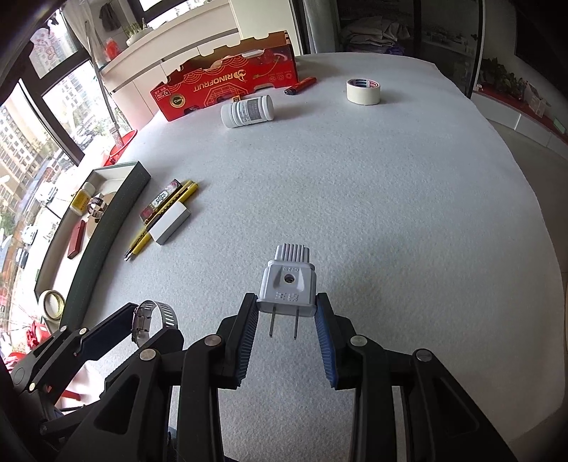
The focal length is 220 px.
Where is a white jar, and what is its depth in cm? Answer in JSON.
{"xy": [241, 113], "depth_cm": 25.7}
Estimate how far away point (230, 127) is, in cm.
28.2
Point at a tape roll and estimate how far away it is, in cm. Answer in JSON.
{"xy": [364, 92], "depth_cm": 24.7}
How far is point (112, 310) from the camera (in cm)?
18.5
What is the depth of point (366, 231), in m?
0.174
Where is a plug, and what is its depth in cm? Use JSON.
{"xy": [287, 292], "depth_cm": 11.4}
